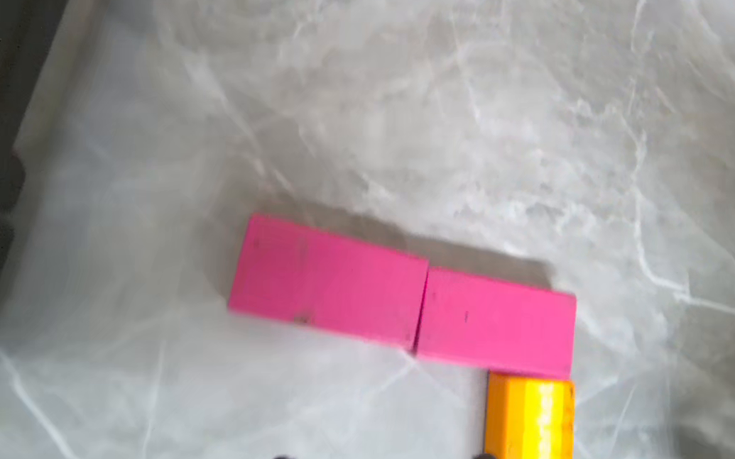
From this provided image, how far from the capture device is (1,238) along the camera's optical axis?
0.419 feet

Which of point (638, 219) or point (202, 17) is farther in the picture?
point (638, 219)

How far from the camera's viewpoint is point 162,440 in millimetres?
149

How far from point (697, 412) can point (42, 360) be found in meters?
0.246

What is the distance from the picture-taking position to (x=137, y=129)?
0.499 feet

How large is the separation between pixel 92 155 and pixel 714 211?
25.2 cm

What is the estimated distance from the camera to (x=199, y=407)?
0.499ft

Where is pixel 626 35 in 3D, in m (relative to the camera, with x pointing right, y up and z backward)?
(0.116, 0.081, -0.207)

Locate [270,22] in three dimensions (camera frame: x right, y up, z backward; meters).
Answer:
(-0.033, 0.068, -0.165)

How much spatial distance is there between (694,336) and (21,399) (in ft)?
0.819

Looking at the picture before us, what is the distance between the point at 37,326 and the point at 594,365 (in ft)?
0.639

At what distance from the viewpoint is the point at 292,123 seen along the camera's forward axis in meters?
0.165

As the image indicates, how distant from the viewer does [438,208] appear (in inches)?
6.98

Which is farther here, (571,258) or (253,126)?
(571,258)

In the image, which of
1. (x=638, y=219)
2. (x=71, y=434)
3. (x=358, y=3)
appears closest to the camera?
(x=71, y=434)

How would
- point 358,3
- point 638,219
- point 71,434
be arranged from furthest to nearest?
1. point 638,219
2. point 358,3
3. point 71,434

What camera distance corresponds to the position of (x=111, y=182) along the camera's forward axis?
5.88 inches

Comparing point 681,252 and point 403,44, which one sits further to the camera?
point 681,252

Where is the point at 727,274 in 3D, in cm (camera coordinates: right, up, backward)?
(16.4, -1.9, -21.3)

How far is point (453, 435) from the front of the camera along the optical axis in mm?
173

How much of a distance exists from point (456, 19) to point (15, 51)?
0.143 metres

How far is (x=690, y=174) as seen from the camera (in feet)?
0.692

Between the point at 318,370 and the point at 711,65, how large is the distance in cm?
22.2
